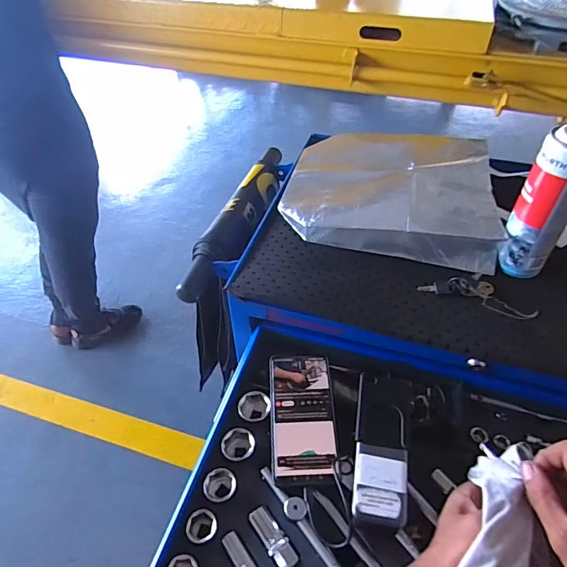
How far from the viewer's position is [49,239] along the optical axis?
1.404 m

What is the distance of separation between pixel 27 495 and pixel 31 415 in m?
0.259

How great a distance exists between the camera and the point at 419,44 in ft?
3.063

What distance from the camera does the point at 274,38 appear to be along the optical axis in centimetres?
100.4

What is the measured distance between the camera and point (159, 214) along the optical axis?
2.458 metres

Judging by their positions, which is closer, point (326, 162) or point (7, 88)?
point (326, 162)

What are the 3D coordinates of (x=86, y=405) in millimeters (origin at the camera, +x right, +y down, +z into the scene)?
(-693, 431, 1502)

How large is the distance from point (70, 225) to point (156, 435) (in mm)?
766

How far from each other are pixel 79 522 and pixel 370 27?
5.071ft

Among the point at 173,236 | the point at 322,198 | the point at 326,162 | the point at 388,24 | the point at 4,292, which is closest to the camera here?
the point at 322,198

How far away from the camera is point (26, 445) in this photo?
1393 mm

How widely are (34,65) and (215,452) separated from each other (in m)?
1.222

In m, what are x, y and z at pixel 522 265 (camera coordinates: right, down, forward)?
(0.328, -0.025, 0.585)

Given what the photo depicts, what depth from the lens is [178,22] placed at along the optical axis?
105.2 cm

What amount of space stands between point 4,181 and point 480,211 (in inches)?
50.45

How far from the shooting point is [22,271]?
2.059 m

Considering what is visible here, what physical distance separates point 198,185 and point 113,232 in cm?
64.5

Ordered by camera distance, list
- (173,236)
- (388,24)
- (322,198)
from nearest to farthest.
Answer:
(322,198) < (388,24) < (173,236)

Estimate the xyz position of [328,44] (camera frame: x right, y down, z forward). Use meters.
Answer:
(0.106, -0.565, 1.004)

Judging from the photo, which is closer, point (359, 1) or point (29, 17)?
point (29, 17)

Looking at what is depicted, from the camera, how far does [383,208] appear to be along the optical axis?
0.632 m

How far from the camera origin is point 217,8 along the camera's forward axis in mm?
998
